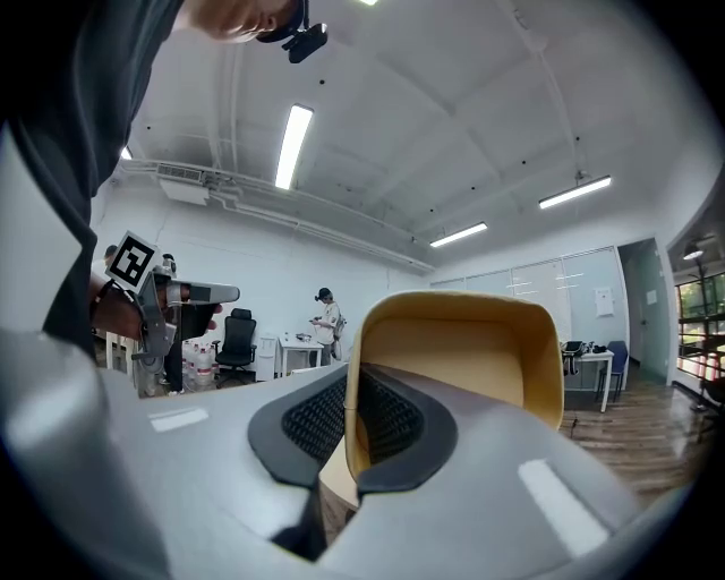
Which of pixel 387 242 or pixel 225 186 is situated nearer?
pixel 225 186

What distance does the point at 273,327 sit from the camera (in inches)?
117.51

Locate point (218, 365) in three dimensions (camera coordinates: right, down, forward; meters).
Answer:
(-2.431, 1.350, 2.216)

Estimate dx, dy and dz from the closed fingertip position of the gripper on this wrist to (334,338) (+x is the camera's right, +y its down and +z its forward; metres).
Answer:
(-0.466, 0.855, 2.733)

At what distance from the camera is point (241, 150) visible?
214.8 cm

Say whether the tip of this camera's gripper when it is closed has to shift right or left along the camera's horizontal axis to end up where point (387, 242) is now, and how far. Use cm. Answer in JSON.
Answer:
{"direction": "right", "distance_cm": 70.3}

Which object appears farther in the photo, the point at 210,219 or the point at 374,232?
the point at 374,232

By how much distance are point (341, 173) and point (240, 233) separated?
2.332 m

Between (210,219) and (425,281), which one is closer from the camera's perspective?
(210,219)

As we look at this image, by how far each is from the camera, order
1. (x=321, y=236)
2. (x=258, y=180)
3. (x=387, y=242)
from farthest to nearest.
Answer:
(x=387, y=242), (x=321, y=236), (x=258, y=180)

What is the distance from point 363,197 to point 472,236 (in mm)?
3054

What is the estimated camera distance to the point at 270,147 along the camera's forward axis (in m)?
2.203

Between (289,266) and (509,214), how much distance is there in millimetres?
5179

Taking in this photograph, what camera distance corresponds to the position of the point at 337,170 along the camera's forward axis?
2.959m

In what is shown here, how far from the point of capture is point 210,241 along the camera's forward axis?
2.556 metres

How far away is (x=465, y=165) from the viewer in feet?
7.991

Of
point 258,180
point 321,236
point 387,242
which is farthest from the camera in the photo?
point 387,242

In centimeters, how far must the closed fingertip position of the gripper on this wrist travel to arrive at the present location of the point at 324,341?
282.7

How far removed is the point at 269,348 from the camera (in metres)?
2.673

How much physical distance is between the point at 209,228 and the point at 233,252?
73.1 cm

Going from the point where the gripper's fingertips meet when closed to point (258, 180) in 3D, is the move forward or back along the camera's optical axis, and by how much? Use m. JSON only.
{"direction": "forward", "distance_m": 2.024}

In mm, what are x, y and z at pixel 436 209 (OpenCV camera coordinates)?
(1800, -1851, 3744)

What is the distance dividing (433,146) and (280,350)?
4.475 meters

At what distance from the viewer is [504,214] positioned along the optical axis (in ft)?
10.733

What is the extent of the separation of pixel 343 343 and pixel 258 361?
1763 mm

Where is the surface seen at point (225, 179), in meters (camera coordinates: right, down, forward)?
(-2.042, -1.588, 1.908)

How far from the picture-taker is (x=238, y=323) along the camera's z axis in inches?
98.99
